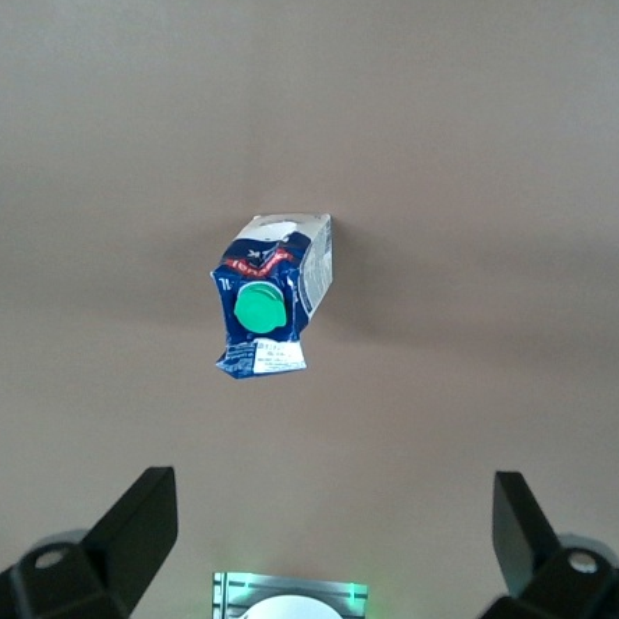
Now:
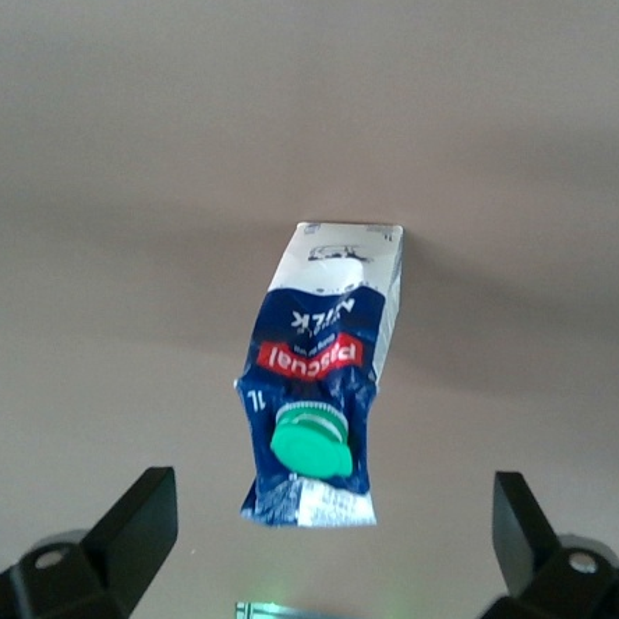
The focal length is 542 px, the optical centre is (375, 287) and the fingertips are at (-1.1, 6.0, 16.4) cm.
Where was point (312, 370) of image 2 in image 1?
[261, 273]
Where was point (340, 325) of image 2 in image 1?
[279, 247]
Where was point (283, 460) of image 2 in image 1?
[242, 322]
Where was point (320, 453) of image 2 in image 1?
[265, 308]
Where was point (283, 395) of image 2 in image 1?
[242, 279]
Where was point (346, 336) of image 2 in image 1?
[282, 250]
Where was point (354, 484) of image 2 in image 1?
[289, 335]
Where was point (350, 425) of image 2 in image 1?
[284, 295]
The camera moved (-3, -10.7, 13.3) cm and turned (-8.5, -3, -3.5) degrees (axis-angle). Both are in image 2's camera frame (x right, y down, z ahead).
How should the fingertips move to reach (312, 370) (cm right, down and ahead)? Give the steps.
Same point in image 1: (261, 273)
Lens distortion: small
Corrected for the turn = (261, 273) rotated by (8.5, 3, 3.5) degrees = (292, 186)
Shift in y = 186 - 370 = -184 px
Pixels from centre = 186 - 287 = -101 px
Depth = (focal length * move down - pixels from centre * move ahead) / shift = (542 * (-10.7) - (-101) * 13.3) / (-184) = (-5799.4 - (-1343.3)) / (-184) = -4456.1 / (-184) = 24.2 cm
Right of the camera = (x - centre x) * depth / focal length = (312 - 375) * 24.2 / 542 = -2.8 cm
Down from the camera = (y - centre y) * depth / focal length = (370 - 287) * 24.2 / 542 = 3.7 cm
Offset = (right, down, depth) - fingertips = (-2.8, 3.7, 24.2) - (-1.1, 6.0, 16.4) = (-1.7, -2.3, 7.8) cm
If I closed now, would that point be between the fingertips? no
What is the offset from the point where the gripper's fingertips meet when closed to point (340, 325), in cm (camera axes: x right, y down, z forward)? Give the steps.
Same point in image 1: (279, 247)
Lens distortion: small
Corrected for the turn = (279, 247) rotated by (8.5, 3, 3.5) degrees = (311, 160)
Shift in y = 160 - 325 = -165 px
Pixels from centre = 160 - 287 = -127 px
Depth = (focal length * move down - pixels from centre * move ahead) / shift = (542 * (-10.7) - (-127) * 13.3) / (-165) = (-5799.4 - (-1689.1)) / (-165) = -4110.3 / (-165) = 24.9 cm
Right of the camera = (x - centre x) * depth / focal length = (340 - 375) * 24.9 / 542 = -1.6 cm
Down from the camera = (y - centre y) * depth / focal length = (325 - 287) * 24.9 / 542 = 1.7 cm
Offset = (right, down, depth) - fingertips = (-1.6, 1.7, 24.9) - (-1.1, 6.0, 16.4) = (-0.5, -4.3, 8.5) cm
If I closed now, would that point be between the fingertips? no
